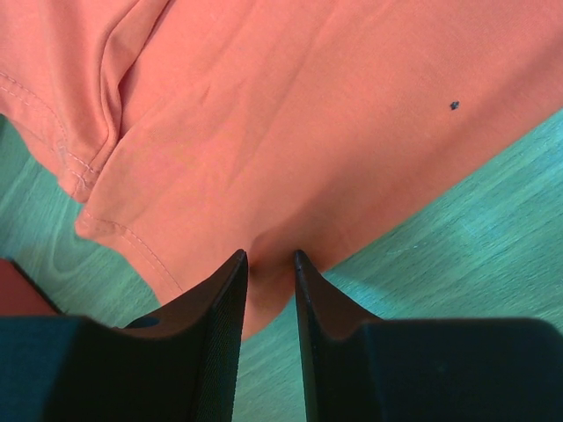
> Looking at the image, is the orange cloth at (214, 127) situated on the gripper's left or right?
left
> Along the approach direction, how far must the gripper still advance to reach the orange cloth at (214, 127)? Use cm. Digits only.
4.1
